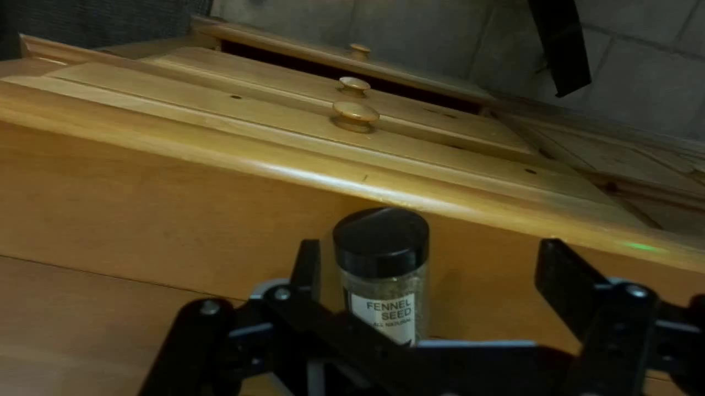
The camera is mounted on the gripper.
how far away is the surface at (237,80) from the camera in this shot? 0.472 meters
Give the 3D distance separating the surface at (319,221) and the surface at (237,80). 0.322 meters
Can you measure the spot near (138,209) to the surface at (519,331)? 0.229 meters
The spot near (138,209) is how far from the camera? 0.213 meters
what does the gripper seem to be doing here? it seems to be picking up or placing a spice jar on a wooden surface.
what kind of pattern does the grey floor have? square tiles with grout lines
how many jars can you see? one
